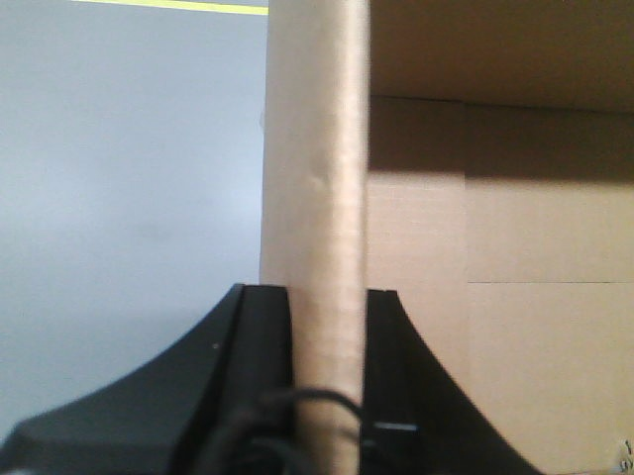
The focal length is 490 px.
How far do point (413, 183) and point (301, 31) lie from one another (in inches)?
9.10

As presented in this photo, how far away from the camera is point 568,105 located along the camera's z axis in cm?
36.3

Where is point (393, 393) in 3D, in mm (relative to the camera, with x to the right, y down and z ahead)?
(14, 28, 77)

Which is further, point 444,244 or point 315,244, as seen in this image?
point 444,244

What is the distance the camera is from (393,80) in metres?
0.31

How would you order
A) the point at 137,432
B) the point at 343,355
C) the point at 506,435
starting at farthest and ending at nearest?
the point at 506,435 → the point at 343,355 → the point at 137,432

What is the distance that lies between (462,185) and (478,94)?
6.3cm

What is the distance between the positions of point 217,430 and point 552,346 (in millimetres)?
328

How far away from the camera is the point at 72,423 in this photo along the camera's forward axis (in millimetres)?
62

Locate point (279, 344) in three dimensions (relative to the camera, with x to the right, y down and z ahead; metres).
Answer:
(-0.005, 0.024, 0.091)

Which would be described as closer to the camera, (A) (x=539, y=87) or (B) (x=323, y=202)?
(B) (x=323, y=202)

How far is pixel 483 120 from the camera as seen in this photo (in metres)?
0.36

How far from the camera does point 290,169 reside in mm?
121

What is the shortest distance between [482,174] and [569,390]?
0.16m

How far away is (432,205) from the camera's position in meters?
0.34

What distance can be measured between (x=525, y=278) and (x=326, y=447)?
0.30 meters

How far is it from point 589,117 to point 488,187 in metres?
0.11

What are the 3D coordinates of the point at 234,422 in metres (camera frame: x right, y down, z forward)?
(-0.011, 0.031, 0.075)

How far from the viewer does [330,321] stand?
8.6 cm

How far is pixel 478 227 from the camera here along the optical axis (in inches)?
13.65

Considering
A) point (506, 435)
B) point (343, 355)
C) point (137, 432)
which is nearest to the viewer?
point (137, 432)

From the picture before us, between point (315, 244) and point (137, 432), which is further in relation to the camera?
point (315, 244)

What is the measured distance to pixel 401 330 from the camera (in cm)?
9.6
